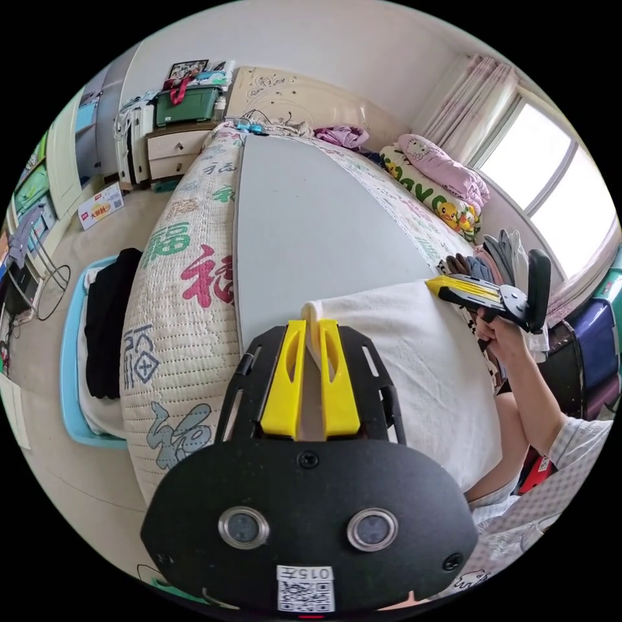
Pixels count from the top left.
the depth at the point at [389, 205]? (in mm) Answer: 586mm.
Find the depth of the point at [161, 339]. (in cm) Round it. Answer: 15cm.
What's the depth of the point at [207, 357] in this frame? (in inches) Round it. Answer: 6in.
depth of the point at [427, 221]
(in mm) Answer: 698mm.
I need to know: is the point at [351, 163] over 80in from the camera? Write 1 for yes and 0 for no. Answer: 0
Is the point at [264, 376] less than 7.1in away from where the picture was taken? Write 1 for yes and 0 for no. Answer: 1
